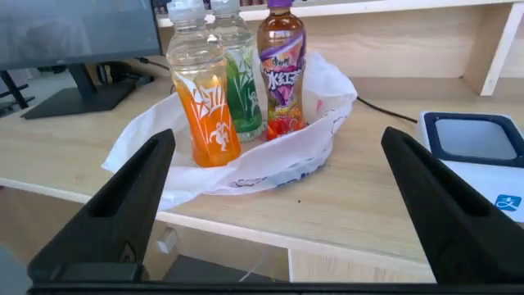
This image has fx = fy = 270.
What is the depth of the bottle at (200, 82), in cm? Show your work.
Physical size ≈ 5.8 cm
Edges: (176, 86), (226, 78)
Apparent size = √((226 − 176)² + (86 − 78)²) = 51 px
Depth = focal length × physical size ÷ apparent size = 270 × 5.8 ÷ 51 = 30.7 cm
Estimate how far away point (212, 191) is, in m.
0.303
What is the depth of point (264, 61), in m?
0.339
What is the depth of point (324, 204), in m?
0.325
